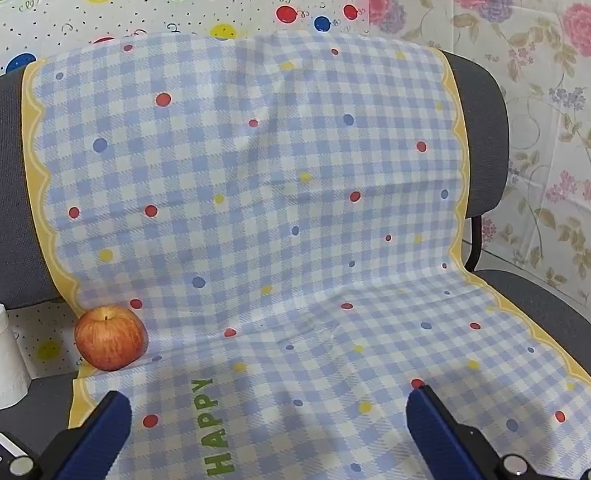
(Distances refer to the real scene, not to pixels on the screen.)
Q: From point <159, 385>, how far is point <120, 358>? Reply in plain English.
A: The 3D distance between point <159, 385> and point <120, 358> comes to 0.056 metres.
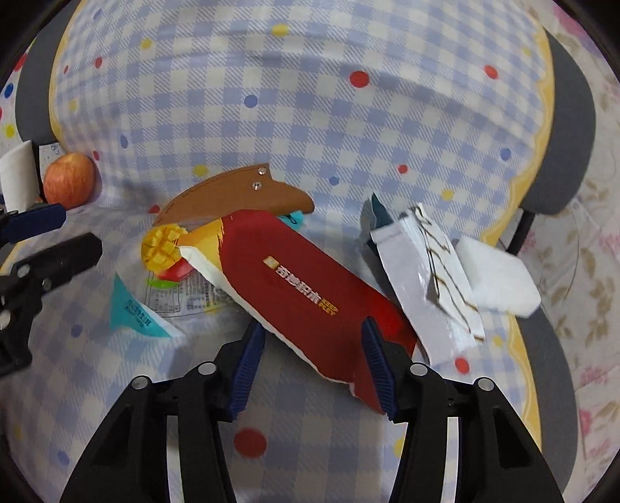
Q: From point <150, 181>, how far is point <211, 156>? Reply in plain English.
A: The 3D distance between point <150, 181> and point <211, 156> comes to 0.074 metres.
